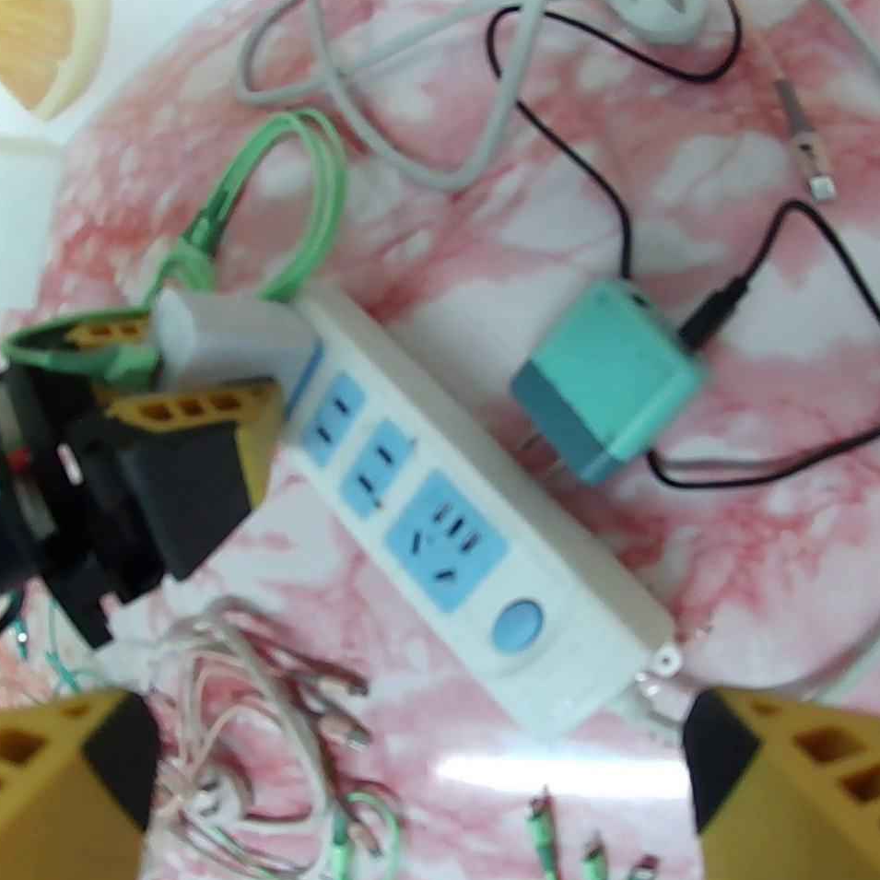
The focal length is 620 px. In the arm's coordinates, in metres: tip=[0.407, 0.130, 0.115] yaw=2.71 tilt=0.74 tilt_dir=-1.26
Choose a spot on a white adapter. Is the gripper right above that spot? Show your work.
White adapter: at (517, 588)
Where the gripper would land: (588, 629)
Gap right in the picture ≈ -0.021 m
Gap up in the picture ≈ 0.010 m
Picture right, in the arm's axes = (cos(yaw), sin(yaw)) = (cos(2.71), sin(2.71)) = (-0.908, 0.418)
Picture up, in the arm's axes = (-sin(yaw), cos(yaw)) = (-0.418, -0.908)
Move = gap right × picture right + gap up × picture up = -0.021 × (-0.908, 0.418) + 0.010 × (-0.418, -0.908) = (0.015, -0.018) m
Target = tip + move = (0.407, 0.130) + (0.015, -0.018) = (0.422, 0.112) m
Distance to move = √(0.015² + (-0.018)²) = 0.023 m
Lined up (within 0.02 m)? 0.023 ≥ 0.02, so no
